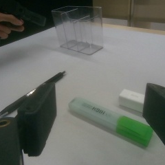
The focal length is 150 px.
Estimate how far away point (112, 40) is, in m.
0.443
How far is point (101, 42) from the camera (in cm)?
38.9
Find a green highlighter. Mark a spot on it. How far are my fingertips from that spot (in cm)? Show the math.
Where the fingertips would meet: at (98, 94), depth ≈ 11.2 cm
Green highlighter: at (111, 121), depth ≈ 19.1 cm
Ahead = object depth − fingertip depth = 19.1 − 11.2 = 7.9 cm
Right of the fingertips ≈ 2.3 cm
Down from the fingertips ≈ 4.1 cm
Straight-line distance = √(ahead² + right² + down²) = √(7.9² + 2.3² + 4.1²) = 9.2 cm
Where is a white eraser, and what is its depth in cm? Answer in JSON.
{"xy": [131, 100], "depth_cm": 20.9}
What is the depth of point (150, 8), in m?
1.547
